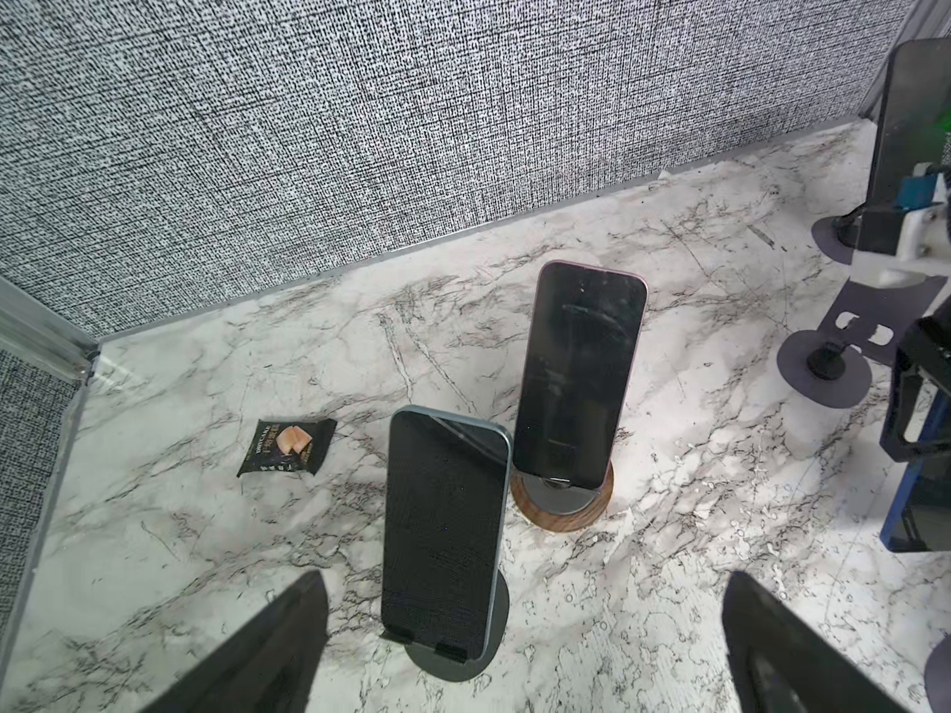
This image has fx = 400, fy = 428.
TCP lateral offset to the blue-edged phone at pixel [452, 454]: Left by 3.6 centimetres.
distance from camera to the dark round stand at pixel [824, 367]: 39.0 centimetres.
fingertip-to-dark round stand at pixel [824, 367] lateral offset: Right by 29.9 centimetres.
the black snack packet distance along gripper axis: 23.5 centimetres.
sideways alignment to the black snack packet: Left by 21.2 centimetres.
